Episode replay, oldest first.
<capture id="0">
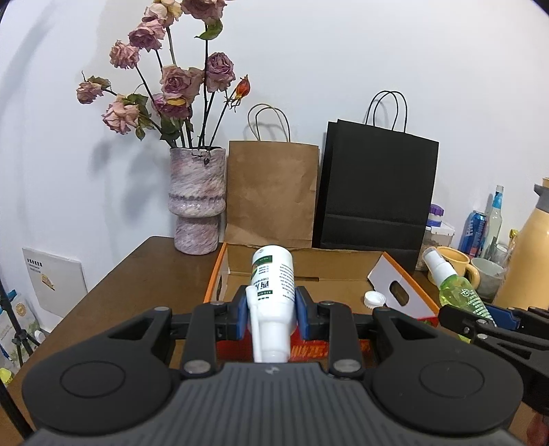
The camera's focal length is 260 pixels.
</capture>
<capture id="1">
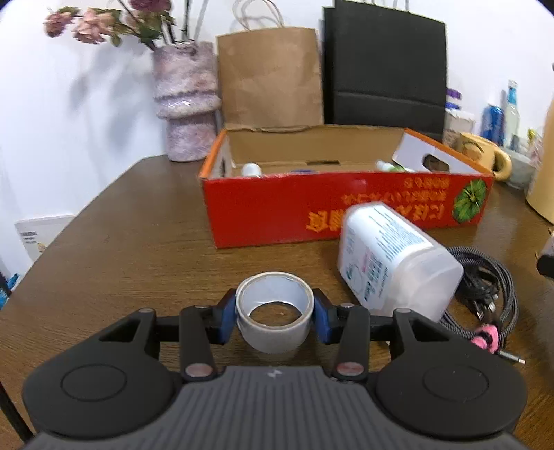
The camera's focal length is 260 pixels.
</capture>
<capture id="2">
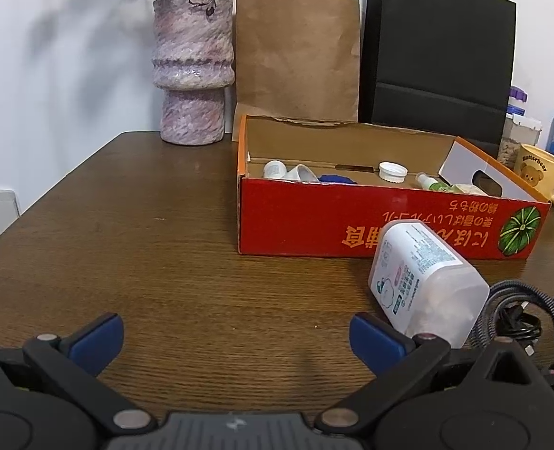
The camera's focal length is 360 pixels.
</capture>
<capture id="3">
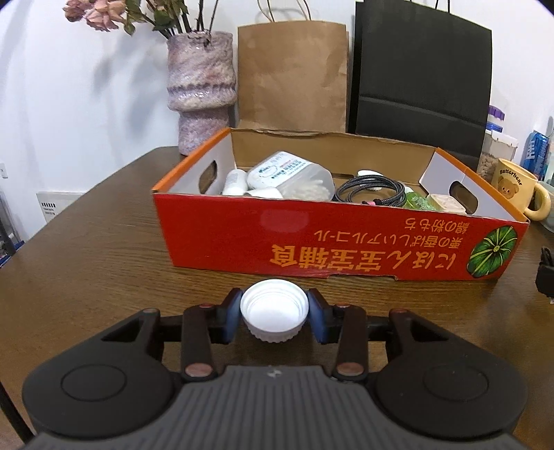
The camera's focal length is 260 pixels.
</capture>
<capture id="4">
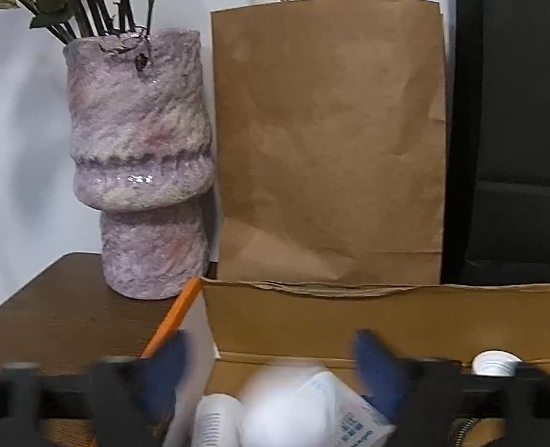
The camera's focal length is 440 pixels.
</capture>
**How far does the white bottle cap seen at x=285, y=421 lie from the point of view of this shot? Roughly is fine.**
The white bottle cap seen at x=285, y=421 lies at roughly 201 millimeters from the camera.

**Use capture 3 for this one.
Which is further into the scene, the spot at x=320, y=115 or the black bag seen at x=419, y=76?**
Between the black bag seen at x=419, y=76 and the spot at x=320, y=115, the one that lies farther from the camera is the spot at x=320, y=115.

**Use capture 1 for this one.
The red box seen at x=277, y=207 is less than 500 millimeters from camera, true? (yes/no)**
yes

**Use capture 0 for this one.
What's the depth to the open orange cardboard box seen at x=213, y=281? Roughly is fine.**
The depth of the open orange cardboard box seen at x=213, y=281 is 343 millimeters.

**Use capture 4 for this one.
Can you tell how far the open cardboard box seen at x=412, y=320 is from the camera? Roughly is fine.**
The camera is separated from the open cardboard box seen at x=412, y=320 by 286 millimeters.

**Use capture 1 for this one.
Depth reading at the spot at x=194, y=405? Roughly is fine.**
From where the picture was taken, the spot at x=194, y=405 is about 45 millimeters away.

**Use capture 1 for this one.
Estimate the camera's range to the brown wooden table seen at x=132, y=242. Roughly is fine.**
Looking through the camera, the brown wooden table seen at x=132, y=242 is about 254 millimeters away.

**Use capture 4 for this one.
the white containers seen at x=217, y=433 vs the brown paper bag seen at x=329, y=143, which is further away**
Of the white containers seen at x=217, y=433 and the brown paper bag seen at x=329, y=143, the one sitting further away is the brown paper bag.

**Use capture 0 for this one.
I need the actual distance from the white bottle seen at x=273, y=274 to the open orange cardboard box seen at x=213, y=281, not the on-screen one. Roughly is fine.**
The distance from the white bottle seen at x=273, y=274 to the open orange cardboard box seen at x=213, y=281 is 218 millimeters.

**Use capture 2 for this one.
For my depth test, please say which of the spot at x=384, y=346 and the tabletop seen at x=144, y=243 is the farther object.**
For the spot at x=384, y=346 versus the tabletop seen at x=144, y=243, the deeper object is the tabletop seen at x=144, y=243.

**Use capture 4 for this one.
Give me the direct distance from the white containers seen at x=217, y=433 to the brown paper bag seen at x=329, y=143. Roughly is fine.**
The estimated distance from the brown paper bag seen at x=329, y=143 to the white containers seen at x=217, y=433 is 242 millimeters.

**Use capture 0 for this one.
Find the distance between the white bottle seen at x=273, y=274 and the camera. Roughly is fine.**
The depth of the white bottle seen at x=273, y=274 is 146 millimeters.

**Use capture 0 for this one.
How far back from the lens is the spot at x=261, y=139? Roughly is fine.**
From the lens, the spot at x=261, y=139 is about 595 millimeters away.

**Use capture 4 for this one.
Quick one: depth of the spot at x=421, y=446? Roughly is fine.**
Seen from the camera, the spot at x=421, y=446 lies at a depth of 64 millimeters.

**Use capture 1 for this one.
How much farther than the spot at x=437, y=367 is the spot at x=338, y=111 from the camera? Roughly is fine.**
The distance from the camera to the spot at x=338, y=111 minus the distance to the spot at x=437, y=367 comes out to 384 millimeters.

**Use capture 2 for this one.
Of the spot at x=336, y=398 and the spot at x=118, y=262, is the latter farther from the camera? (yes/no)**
yes

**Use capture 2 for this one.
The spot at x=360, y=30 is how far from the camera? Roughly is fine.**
Along the camera's viewing axis, the spot at x=360, y=30 is 543 millimeters out.

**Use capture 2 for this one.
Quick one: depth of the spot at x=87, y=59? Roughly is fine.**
The range from the camera to the spot at x=87, y=59 is 569 millimeters.

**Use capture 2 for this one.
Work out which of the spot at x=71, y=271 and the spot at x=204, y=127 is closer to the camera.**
Looking at the spot at x=71, y=271 and the spot at x=204, y=127, the camera sits closer to the spot at x=71, y=271.

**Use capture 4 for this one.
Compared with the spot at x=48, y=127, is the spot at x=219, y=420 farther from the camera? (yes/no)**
no

